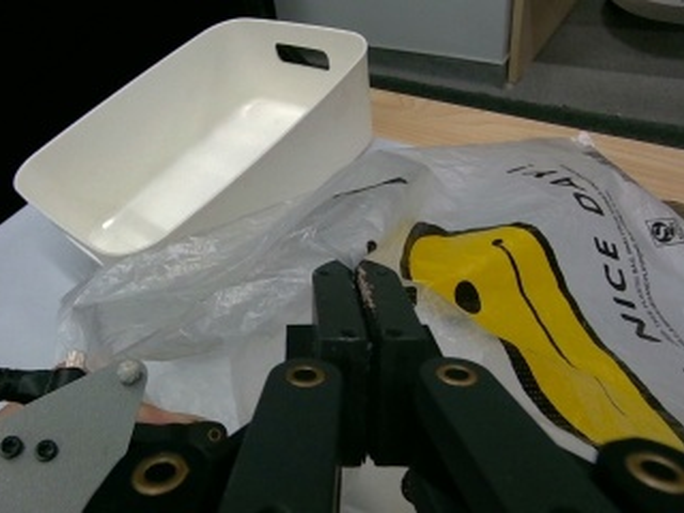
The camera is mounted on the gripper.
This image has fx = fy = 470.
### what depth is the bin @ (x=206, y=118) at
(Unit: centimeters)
50.1

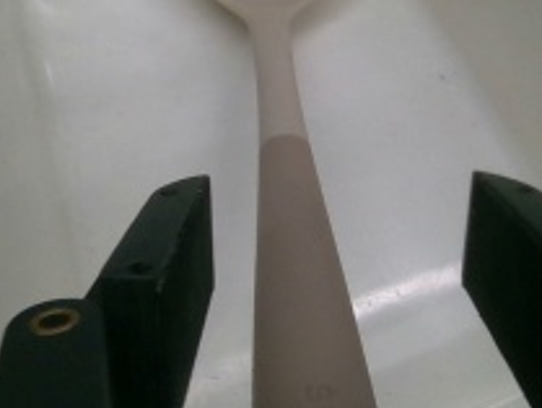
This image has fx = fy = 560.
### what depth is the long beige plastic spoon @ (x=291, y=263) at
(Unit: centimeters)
9.7

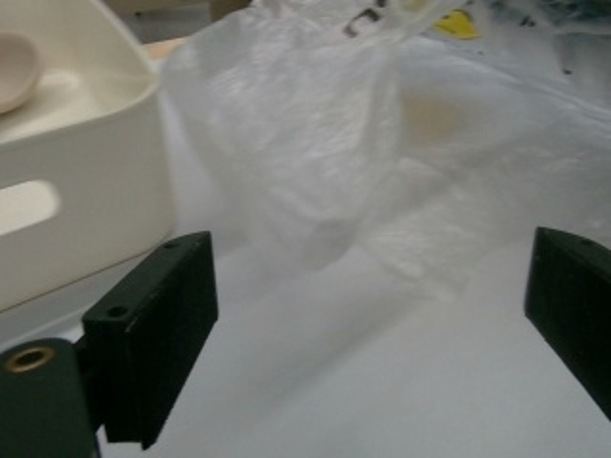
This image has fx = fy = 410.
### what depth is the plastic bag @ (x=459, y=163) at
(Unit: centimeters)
32.0

